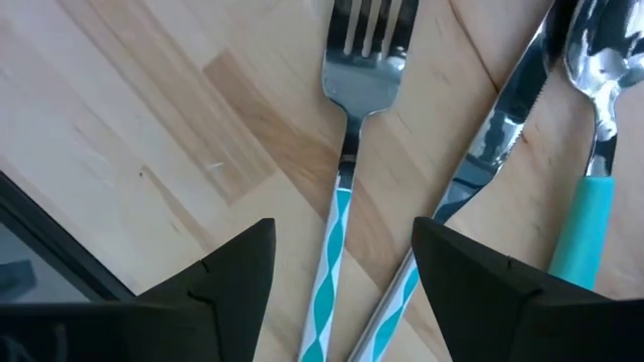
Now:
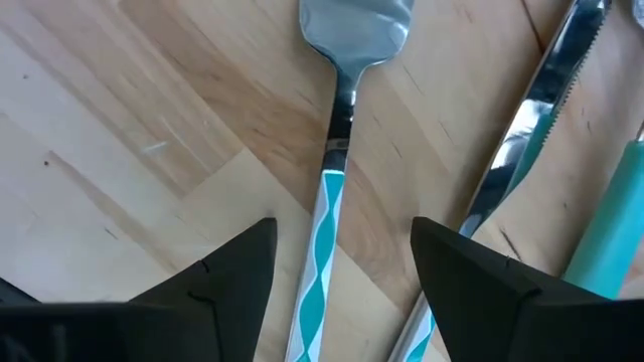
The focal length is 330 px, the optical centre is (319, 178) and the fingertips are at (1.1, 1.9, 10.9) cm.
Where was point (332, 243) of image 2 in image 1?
[340, 246]
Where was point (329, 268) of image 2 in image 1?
[338, 267]
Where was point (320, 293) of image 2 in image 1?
[330, 288]
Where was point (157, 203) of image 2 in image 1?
[211, 208]
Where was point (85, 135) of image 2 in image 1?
[168, 155]
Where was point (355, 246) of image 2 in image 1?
[361, 251]
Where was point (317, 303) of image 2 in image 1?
[328, 296]
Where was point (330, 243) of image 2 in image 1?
[339, 246]
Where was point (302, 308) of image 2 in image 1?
[315, 301]
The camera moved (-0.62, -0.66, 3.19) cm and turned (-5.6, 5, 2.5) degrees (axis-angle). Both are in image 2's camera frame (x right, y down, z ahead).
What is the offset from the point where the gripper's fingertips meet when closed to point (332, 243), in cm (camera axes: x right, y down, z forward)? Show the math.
Same point in image 1: (340, 246)
Lens distortion: small
Without the rotation = (340, 246) rotated by (5.6, -5, -2.5) degrees = (313, 212)
Shift in y = 212 - 243 = -31 px
Pixels from centre = 212 - 178 = 34 px
Depth = (focal length · move down - pixels from centre · move ahead) / shift = (330 · (-0.66) - 34 · 3.19) / (-31) = (-217.8 - 108.46) / (-31) = -326.26 / (-31) = 10.5 cm
Right of the camera = (x - centre x) · depth / focal length = (332 - 319) · 10.5 / 330 = 0.4 cm
Down from the camera = (y - centre y) · depth / focal length = (243 - 178) · 10.5 / 330 = 2.1 cm
From the fingertips = (right, down, depth) - fingertips = (0.4, 2.1, 10.5) - (1.1, 1.9, 10.9) = (-0.7, 0.2, -0.4) cm
Between the fingers? yes
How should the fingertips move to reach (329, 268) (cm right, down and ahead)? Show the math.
Same point in image 1: (338, 267)
Lens distortion: small
Without the rotation = (338, 267) rotated by (5.6, -5, -2.5) degrees = (312, 233)
Shift in y = 233 - 268 = -35 px
Pixels from centre = 233 - 178 = 55 px
Depth = (focal length · move down - pixels from centre · move ahead) / shift = (330 · (-0.66) - 55 · 3.19) / (-35) = (-217.8 - 175.45) / (-35) = -393.25 / (-35) = 11.2 cm
Right of the camera = (x - centre x) · depth / focal length = (329 - 319) · 11.2 / 330 = 0.3 cm
Down from the camera = (y - centre y) · depth / focal length = (268 - 178) · 11.2 / 330 = 3.1 cm
From the fingertips = (right, down, depth) - fingertips = (0.3, 3.1, 11.2) - (1.1, 1.9, 10.9) = (-0.8, 1.2, 0.3) cm
Between the fingers? maybe
